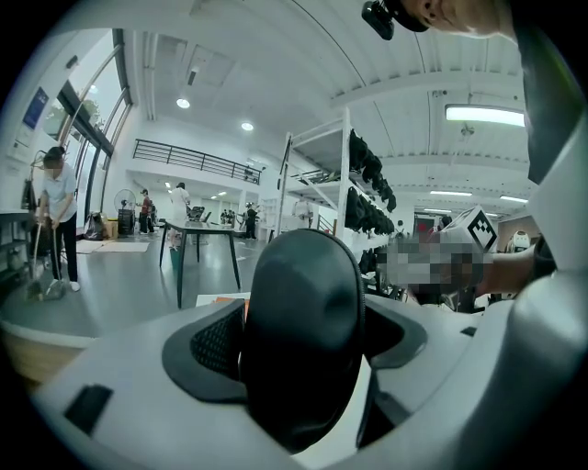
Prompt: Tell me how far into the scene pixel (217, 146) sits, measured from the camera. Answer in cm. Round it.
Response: 487cm

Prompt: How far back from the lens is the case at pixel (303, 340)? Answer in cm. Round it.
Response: 8cm

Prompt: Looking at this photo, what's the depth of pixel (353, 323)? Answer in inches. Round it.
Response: 3in

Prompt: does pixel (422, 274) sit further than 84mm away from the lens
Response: yes

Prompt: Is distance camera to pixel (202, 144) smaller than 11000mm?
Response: yes

